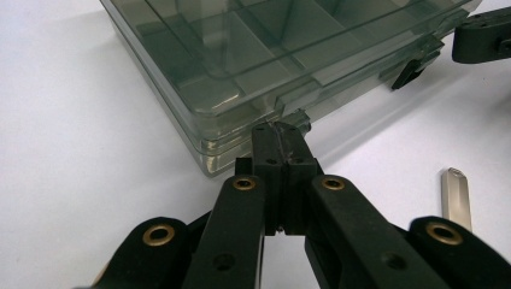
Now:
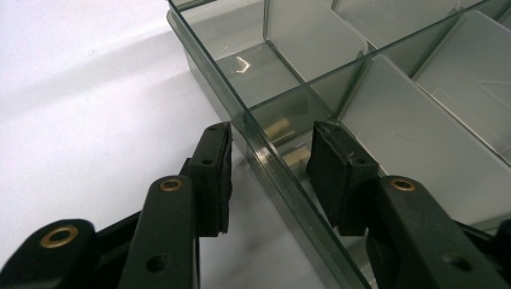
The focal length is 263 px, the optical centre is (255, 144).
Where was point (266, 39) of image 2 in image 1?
[179, 11]
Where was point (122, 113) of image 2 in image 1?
[54, 59]
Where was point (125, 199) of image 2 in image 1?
[55, 116]
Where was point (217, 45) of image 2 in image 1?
[136, 12]
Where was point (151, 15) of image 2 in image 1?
out of view
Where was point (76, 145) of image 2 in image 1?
[12, 79]
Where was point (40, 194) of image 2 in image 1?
out of view
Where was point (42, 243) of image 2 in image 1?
on the gripper
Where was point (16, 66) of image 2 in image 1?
out of view
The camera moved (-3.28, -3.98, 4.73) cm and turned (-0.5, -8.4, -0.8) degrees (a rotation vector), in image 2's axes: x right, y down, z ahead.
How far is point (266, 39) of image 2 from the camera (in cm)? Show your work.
Same point in image 1: (179, 11)
Lens distortion: small
Without the rotation = (179, 11) rotated by (0.5, 8.4, 0.8) degrees = (221, 11)
Parallax in x = 221 − 266 = -45 px
Pixels from centre = 221 − 255 = -34 px
Depth = (focal length × move right − pixels from centre × move ahead) / parallax = (263 × (-3.28) − (-34) × 4.73) / (-45) = (-862.64 − (-160.82)) / (-45) = -701.82 / (-45) = 15.6 cm
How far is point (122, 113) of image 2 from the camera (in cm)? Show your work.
Same point in image 1: (54, 59)
Lens distortion: small
Without the rotation = (54, 59) rotated by (0.5, 8.4, 0.8) degrees = (110, 62)
Parallax in y = 62 − 113 = -51 px
Pixels from centre = 62 − 144 = -82 px
Depth = (focal length × move down − pixels from centre × move ahead) / parallax = (263 × (-3.98) − (-82) × 4.73) / (-51) = (-1046.74 − (-387.86)) / (-51) = -658.88 / (-51) = 12.9 cm
